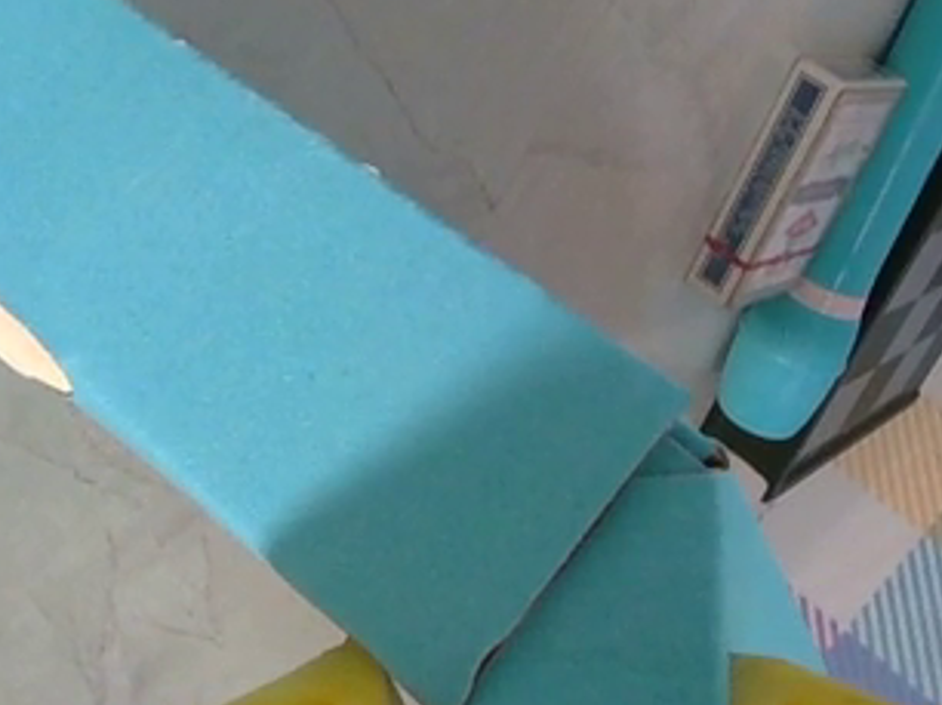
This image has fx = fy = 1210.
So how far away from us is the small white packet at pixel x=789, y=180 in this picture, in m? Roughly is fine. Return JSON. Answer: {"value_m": 0.40}
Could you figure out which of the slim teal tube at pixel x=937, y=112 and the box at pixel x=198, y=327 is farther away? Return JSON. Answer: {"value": "slim teal tube"}
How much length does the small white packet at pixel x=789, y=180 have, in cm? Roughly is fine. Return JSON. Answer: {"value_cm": 9}
